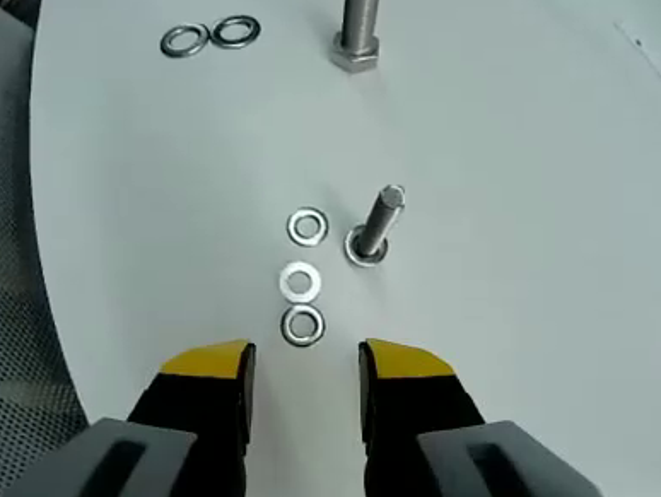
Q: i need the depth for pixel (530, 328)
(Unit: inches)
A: 6.5
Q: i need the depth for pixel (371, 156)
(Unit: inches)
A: 7.3
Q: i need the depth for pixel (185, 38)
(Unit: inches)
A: 8.0
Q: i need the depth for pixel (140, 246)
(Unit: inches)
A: 6.4
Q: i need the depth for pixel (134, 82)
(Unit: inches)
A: 7.6
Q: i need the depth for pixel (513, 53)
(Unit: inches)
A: 8.7
